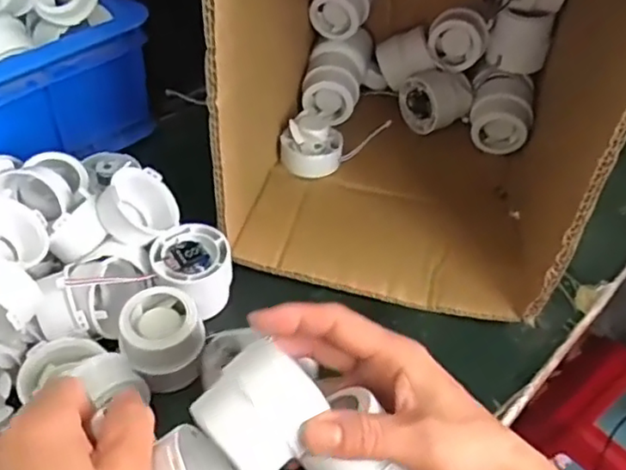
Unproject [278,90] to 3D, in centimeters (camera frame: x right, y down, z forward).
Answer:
(-3.1, -12.7, 54.7)

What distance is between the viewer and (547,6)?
0.524m

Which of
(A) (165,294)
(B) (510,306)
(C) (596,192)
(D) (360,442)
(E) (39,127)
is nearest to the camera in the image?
(D) (360,442)

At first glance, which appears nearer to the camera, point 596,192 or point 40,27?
point 596,192

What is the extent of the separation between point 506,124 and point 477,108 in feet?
0.095

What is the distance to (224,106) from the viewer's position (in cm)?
38.2

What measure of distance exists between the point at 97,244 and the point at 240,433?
20.9 centimetres

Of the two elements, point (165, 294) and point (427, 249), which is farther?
point (427, 249)

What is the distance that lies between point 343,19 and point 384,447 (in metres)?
0.423

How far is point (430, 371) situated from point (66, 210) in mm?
259

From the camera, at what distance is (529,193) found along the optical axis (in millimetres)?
536

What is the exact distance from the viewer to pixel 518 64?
0.572m

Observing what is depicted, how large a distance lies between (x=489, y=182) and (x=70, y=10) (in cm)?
37.7

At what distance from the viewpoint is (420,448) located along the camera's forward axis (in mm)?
282

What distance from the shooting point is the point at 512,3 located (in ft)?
1.764

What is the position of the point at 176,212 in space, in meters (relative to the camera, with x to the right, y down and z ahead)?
(-0.099, -0.016, 0.448)

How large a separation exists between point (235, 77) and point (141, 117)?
0.187 m

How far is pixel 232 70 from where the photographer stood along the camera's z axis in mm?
384

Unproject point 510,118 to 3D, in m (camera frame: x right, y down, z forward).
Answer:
(0.173, -0.102, 0.551)

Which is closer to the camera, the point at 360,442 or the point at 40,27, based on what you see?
the point at 360,442

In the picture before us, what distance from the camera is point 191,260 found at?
0.422 meters

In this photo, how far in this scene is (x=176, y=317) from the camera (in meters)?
0.402

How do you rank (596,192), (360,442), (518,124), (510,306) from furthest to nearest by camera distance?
(518,124)
(510,306)
(596,192)
(360,442)
